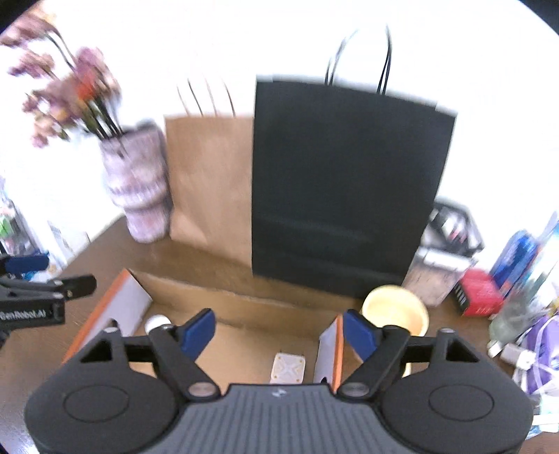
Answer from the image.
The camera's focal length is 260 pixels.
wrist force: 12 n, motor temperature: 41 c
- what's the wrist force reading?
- 12 n
- Please tell me the depth of point x=374, y=73 as seen from the camera.
- 299 mm.
- Which is farther out, the black paper bag at x=346, y=189 or the brown paper bag at x=210, y=185?
- The brown paper bag.
- Could you check if the open cardboard box at x=241, y=304 is closer to the camera than 200 mm? (yes/no)
- No.
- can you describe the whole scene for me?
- a tall black bag and a brown paper bag stand against a white wall on a brown surface, with a vase of pinkish flowers to the left. in front of them is an open cardboard box with a few small pale items inside, and the black gripper is at the bottom of the view. on the right there's a round cream-coloured item, a small red box and some clear and purple items.
- camera to the red box at x=477, y=292 distance pls
- 384 mm.
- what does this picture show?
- a black gripper in front of an open cardboard box, with paper-style bags, a flower vase and assorted small items around it.
